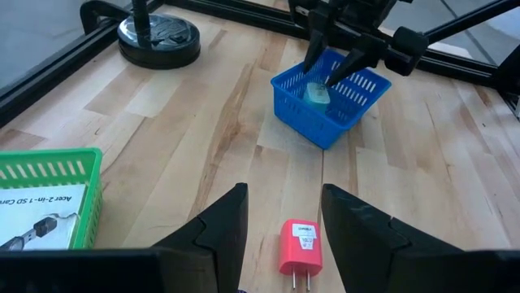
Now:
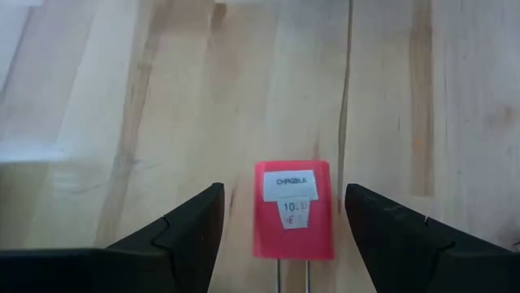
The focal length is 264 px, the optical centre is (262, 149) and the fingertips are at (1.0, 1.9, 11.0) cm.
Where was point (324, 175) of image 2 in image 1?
[318, 229]
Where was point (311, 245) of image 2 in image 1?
[314, 257]
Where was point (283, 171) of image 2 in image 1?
[301, 224]
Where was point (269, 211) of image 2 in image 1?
[295, 240]
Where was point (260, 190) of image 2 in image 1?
[290, 231]
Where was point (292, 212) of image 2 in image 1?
[305, 242]
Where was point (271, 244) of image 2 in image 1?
[296, 255]
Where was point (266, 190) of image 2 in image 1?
[293, 231]
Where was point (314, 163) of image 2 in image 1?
[314, 223]
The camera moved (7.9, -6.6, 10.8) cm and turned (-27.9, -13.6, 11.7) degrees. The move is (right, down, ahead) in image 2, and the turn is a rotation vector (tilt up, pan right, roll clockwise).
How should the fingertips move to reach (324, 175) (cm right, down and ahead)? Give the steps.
In image 1: (318, 229)
Lens distortion: small
Without the rotation = (318, 229) rotated by (27.9, 13.6, -11.7) degrees = (390, 78)
Shift in y = 78 − 175 = -97 px
Pixels from centre = 78 − 149 = -71 px
Depth = (focal length × move down − pixels from centre × move ahead) ÷ shift = (264 × (-6.6) − (-71) × 10.8) ÷ (-97) = (-1742.4 − (-766.8)) ÷ (-97) = -975.6 ÷ (-97) = 10.1 cm
Right of the camera = (x − centre x) × depth ÷ focal length = (324 − 262) × 10.1 ÷ 264 = 2.4 cm
Down from the camera = (y − centre y) × depth ÷ focal length = (175 − 149) × 10.1 ÷ 264 = 1.0 cm
Offset = (right, down, depth) − fingertips = (2.4, 1.0, 10.1) − (1.0, 1.9, 11.0) = (1.4, -0.9, -0.9) cm
Between the fingers? maybe
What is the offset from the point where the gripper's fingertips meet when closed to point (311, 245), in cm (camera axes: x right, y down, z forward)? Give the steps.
In image 1: (314, 257)
Lens distortion: small
Without the rotation = (314, 257) rotated by (27.9, 13.6, -11.7) degrees = (387, 107)
Shift in y = 107 − 245 = -138 px
Pixels from centre = 107 − 149 = -42 px
Depth = (focal length × move down − pixels from centre × move ahead) ÷ shift = (264 × (-6.6) − (-42) × 10.8) ÷ (-138) = (-1742.4 − (-453.6)) ÷ (-138) = -1288.8 ÷ (-138) = 9.3 cm
Right of the camera = (x − centre x) × depth ÷ focal length = (311 − 262) × 9.3 ÷ 264 = 1.7 cm
Down from the camera = (y − centre y) × depth ÷ focal length = (245 − 149) × 9.3 ÷ 264 = 3.4 cm
Offset = (right, down, depth) − fingertips = (1.7, 3.4, 9.3) − (1.0, 1.9, 11.0) = (0.7, 1.5, -1.7) cm
Between the fingers? yes
